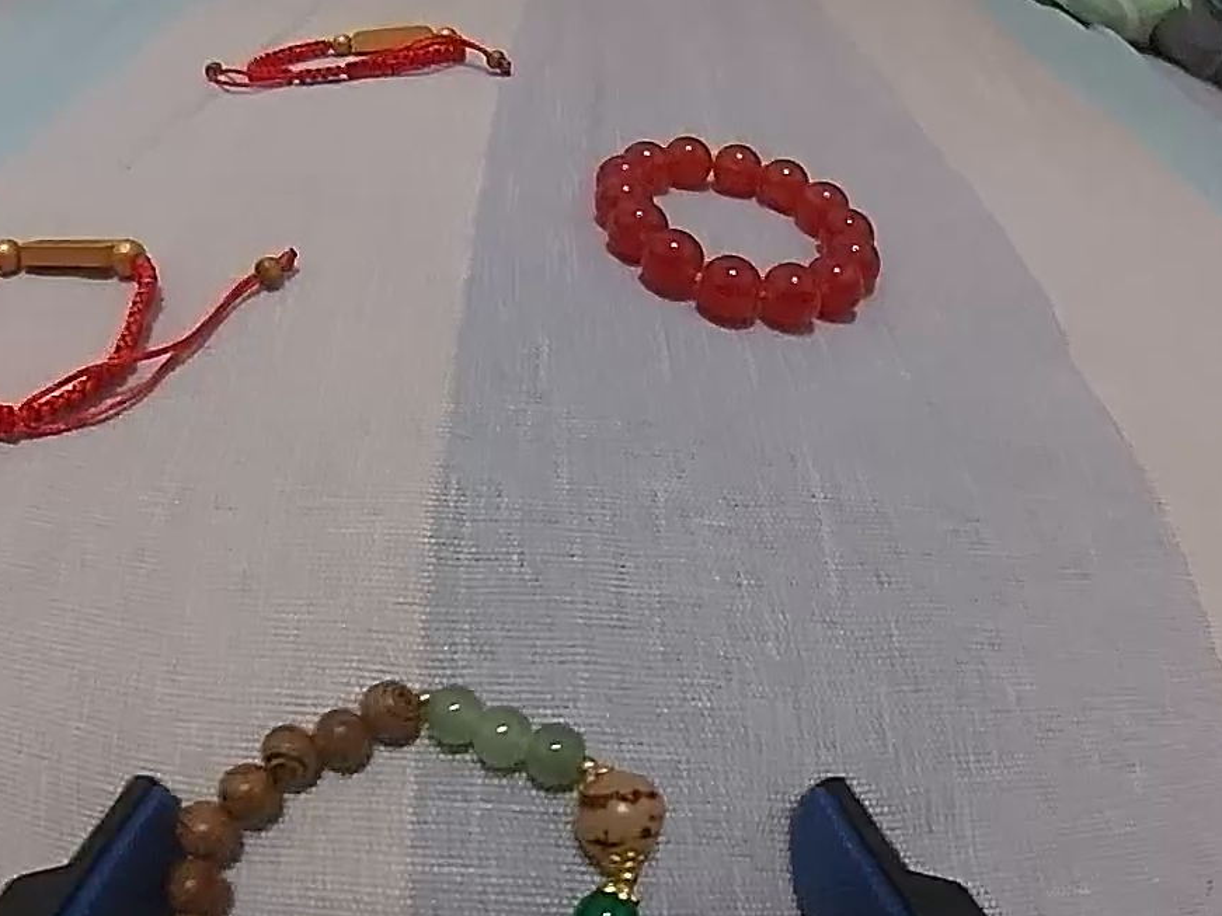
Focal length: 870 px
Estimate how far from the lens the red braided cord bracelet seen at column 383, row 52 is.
0.251 m

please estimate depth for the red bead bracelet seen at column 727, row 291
0.165 m

